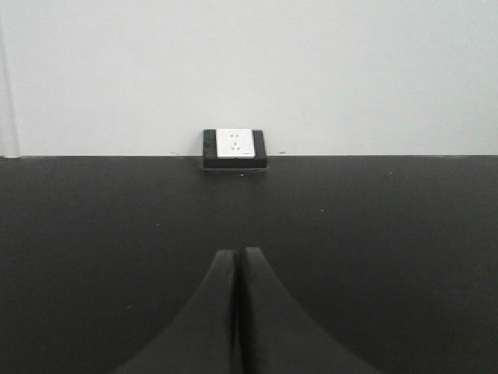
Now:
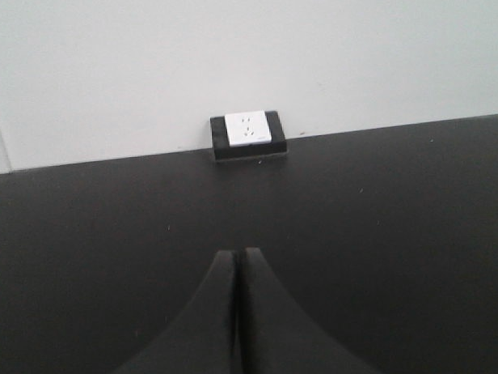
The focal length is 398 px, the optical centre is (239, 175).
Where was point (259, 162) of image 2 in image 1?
[242, 174]
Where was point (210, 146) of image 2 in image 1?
[200, 154]
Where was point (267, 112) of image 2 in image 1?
[253, 131]
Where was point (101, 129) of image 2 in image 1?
[104, 128]
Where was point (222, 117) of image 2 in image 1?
[214, 130]
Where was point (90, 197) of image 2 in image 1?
[91, 189]
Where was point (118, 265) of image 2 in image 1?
[116, 249]
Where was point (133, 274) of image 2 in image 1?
[129, 257]
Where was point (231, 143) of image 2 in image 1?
[219, 155]
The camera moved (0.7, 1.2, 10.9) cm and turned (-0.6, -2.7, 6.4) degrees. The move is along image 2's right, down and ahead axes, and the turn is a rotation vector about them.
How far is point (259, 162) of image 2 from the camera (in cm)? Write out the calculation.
Match in image 1: (242, 174)
Lens distortion: small
Without the rotation = (242, 174) rotated by (0.6, 2.7, -6.4) degrees = (260, 168)
Disparity in y = 168 - 162 = 6 px, too small to triangulate
Depth ~ 77.0 cm
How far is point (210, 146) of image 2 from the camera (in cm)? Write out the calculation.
Match in image 1: (200, 154)
Lens distortion: small
Without the rotation = (200, 154) rotated by (0.6, 2.7, -6.4) degrees = (216, 153)
Disparity in y = 153 - 146 = 7 px, too small to triangulate
Depth ~ 88.5 cm
